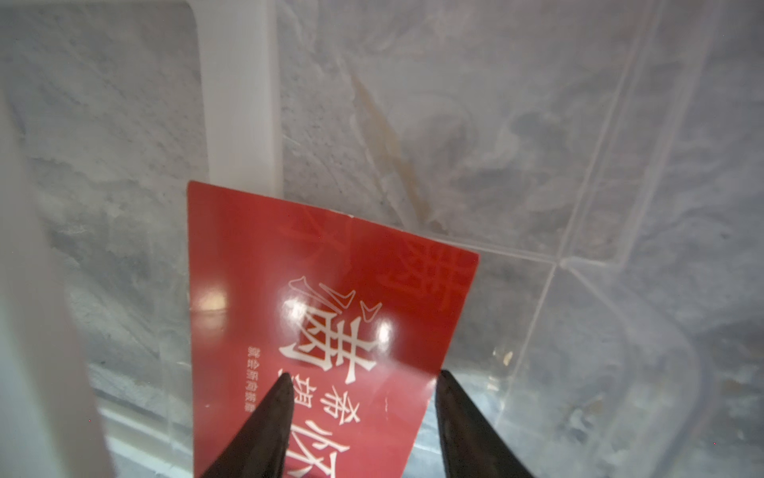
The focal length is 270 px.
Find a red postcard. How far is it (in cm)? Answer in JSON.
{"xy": [330, 297], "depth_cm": 8.9}
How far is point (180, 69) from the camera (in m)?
0.098
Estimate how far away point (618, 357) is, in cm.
8.6
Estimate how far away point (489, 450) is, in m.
0.062
